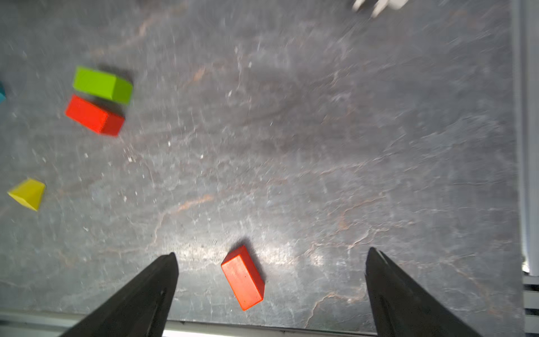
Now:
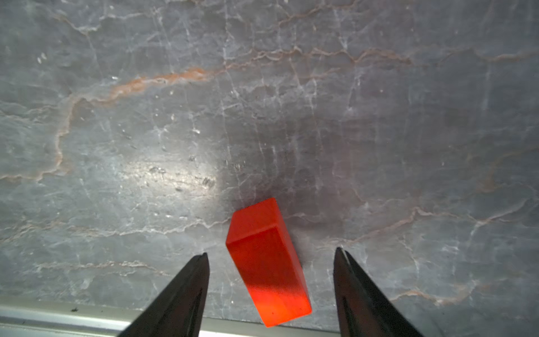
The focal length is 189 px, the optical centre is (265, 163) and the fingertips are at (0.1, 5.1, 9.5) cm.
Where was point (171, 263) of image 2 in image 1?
[200, 287]
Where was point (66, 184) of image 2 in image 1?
[157, 250]
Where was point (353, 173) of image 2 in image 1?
[277, 228]
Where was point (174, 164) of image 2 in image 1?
[200, 235]
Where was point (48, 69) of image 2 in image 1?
[156, 204]
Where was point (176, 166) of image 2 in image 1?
[201, 235]
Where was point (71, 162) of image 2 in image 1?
[160, 239]
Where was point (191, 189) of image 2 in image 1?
[208, 245]
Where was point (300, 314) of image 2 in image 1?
[257, 301]
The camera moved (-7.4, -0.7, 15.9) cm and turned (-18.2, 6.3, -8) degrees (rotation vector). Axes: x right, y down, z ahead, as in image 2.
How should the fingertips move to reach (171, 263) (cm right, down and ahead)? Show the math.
Same point in image 1: (200, 287)
Lens distortion: small, but non-square pixels can throw off triangulation
Depth by eye ≈ 13.4 cm
Right of the camera ≈ -6.6 cm
Down from the camera ≈ 6.7 cm
From the fingertips = (right, down, depth) - fingertips = (-6.6, 6.7, 13.4) - (0.1, 5.1, 9.5) = (-6.7, 1.6, 3.9) cm
Between the fingers? no
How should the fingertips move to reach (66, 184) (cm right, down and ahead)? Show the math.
Same point in image 1: (157, 250)
Lens distortion: small
With the camera's turn undone = (157, 250) rotated by (18.2, -6.3, 8) degrees = (130, 172)
Disparity in x = 130 - 66 = 64 px
Pixels from centre = 130 - 265 = -135 px
Depth = (focal length · move right - pixels from centre · move ahead) / disparity = (189 · (-7.4) - (-135) · 15.9) / 64 = (-1398.6 - (-2146.5)) / 64 = 747.9 / 64 = 11.7 cm
Right of the camera = (x - centre x) · depth / focal length = (66 - 265) · 11.7 / 189 = -12.3 cm
Down from the camera = (y - centre y) · depth / focal length = (184 - 163) · 11.7 / 189 = 1.3 cm
From the fingertips = (right, down, depth) - fingertips = (-12.3, 1.3, 11.7) - (0.1, 5.1, 9.5) = (-12.4, -3.8, 2.2) cm
Between the fingers? no
